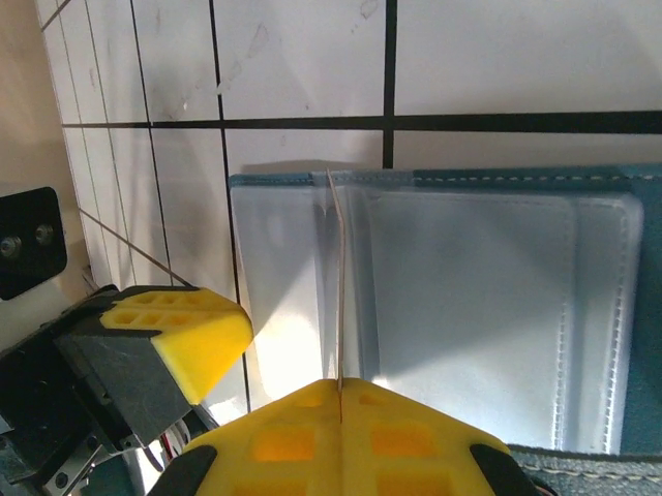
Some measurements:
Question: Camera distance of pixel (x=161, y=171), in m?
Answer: ~0.256 m.

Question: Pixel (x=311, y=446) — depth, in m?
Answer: ~0.067 m.

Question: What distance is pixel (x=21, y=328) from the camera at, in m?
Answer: ~0.174 m.

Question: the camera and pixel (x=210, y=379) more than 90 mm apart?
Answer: Yes.

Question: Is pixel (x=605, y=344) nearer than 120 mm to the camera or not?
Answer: Yes.

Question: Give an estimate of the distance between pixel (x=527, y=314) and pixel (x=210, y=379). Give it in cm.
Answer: ~13.0 cm.

